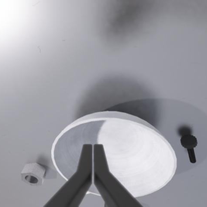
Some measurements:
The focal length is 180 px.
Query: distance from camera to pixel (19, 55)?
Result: 19.9 centimeters.
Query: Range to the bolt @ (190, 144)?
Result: 22.7 centimeters.
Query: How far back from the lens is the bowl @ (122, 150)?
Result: 26.5 centimeters.
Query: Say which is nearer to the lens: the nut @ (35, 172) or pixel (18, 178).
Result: The nut @ (35, 172).
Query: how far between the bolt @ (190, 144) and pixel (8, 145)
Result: 28.0 centimeters.
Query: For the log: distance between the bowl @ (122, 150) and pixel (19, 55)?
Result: 18.9 centimeters.
